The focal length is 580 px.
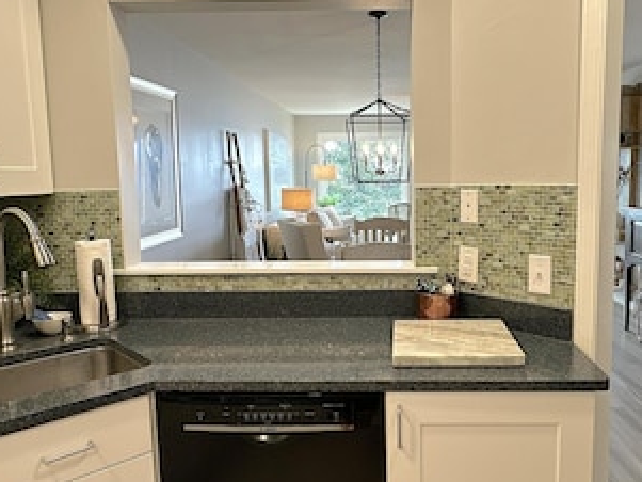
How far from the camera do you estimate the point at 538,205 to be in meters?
1.71

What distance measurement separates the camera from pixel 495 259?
183 cm

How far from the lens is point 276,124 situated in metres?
8.69

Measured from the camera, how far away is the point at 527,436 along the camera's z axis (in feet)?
4.71

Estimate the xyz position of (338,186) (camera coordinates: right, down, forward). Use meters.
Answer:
(0.39, -1.06, 11.13)

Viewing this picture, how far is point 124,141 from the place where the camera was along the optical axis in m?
2.14

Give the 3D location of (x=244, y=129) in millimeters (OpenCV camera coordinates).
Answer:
(-824, -1269, 6633)

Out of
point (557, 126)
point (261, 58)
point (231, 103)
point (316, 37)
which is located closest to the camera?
point (557, 126)

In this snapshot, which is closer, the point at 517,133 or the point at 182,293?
the point at 517,133

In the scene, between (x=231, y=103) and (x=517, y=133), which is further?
(x=231, y=103)

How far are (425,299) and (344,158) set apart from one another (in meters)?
8.93

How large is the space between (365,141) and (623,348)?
21.6ft

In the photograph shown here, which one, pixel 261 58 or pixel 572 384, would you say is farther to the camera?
pixel 261 58

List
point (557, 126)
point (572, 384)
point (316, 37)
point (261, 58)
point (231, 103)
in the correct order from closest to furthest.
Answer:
point (572, 384)
point (557, 126)
point (316, 37)
point (261, 58)
point (231, 103)

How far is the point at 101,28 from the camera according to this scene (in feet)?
6.63

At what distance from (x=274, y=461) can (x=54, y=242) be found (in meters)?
1.16

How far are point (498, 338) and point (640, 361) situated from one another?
9.85ft

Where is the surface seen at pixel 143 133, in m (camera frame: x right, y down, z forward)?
(-1.09, -0.68, 3.76)

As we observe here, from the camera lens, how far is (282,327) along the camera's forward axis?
6.46 feet

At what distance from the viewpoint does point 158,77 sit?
4015mm

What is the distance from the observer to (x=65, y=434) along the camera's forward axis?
1423 mm

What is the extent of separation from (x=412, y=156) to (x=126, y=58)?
108 cm

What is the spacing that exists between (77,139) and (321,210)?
6741 mm
